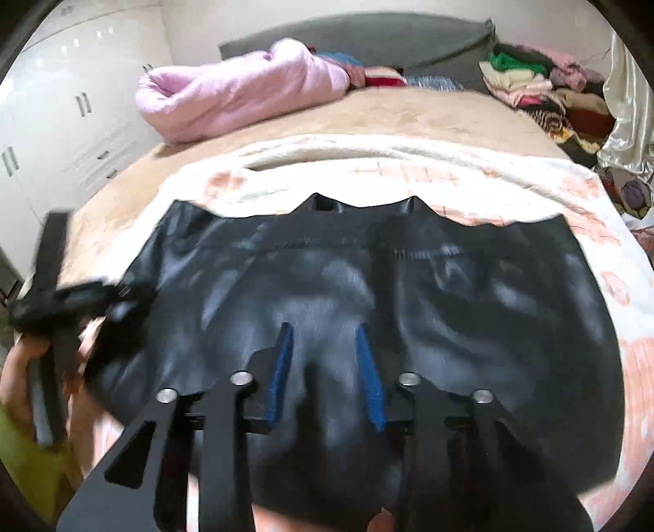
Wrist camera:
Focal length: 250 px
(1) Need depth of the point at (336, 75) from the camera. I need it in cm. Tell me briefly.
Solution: The point at (336, 75) is at a depth of 87.4 cm.
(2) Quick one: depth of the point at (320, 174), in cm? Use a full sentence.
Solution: The range from the camera to the point at (320, 174) is 38.7 cm.
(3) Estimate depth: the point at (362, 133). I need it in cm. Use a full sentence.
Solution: The camera is separated from the point at (362, 133) by 54.5 cm.
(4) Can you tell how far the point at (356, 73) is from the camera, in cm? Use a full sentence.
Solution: Measured from the camera, the point at (356, 73) is 100.3 cm away.
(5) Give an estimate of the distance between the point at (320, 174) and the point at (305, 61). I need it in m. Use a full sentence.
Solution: A straight line from the point at (320, 174) to the point at (305, 61) would be 0.713 m long.
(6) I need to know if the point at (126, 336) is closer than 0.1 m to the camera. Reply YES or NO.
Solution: NO
